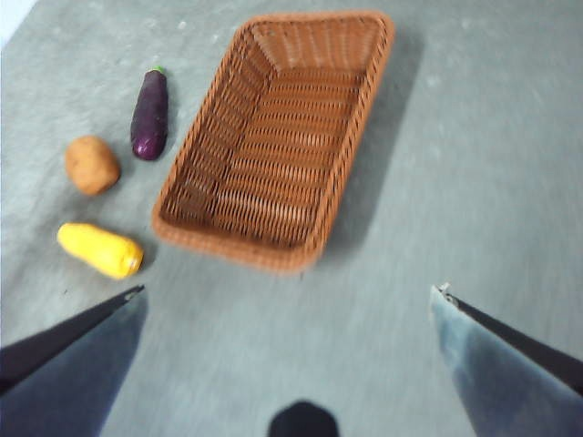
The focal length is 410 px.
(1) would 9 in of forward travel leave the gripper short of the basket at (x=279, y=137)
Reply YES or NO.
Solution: YES
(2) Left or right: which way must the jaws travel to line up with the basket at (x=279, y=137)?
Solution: left
